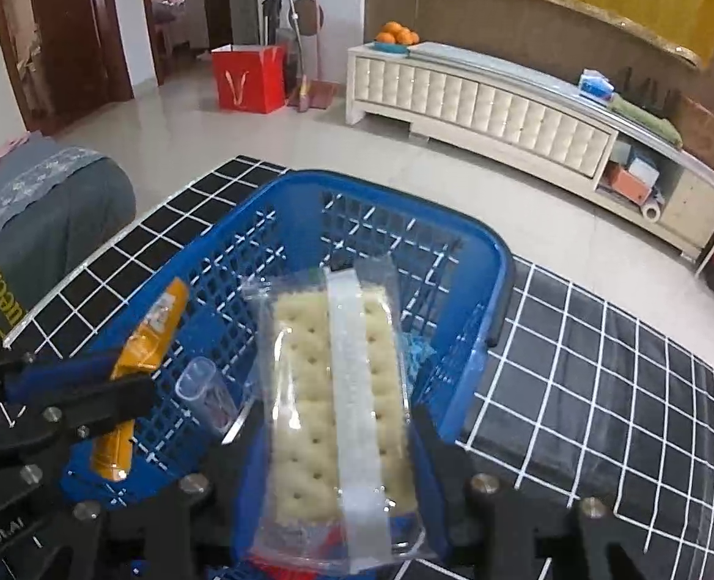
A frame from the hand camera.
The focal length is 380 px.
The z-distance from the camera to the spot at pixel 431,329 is 0.30 m.
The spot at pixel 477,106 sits 1.31 m from the camera.
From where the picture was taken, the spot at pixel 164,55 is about 3.13 m away.
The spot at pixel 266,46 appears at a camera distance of 1.56 m.
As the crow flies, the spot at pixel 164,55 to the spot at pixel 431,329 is 4.43 m.
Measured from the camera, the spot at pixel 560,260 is 1.09 m away.
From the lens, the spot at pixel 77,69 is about 2.05 m away.
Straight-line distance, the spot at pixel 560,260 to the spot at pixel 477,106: 0.69 m.
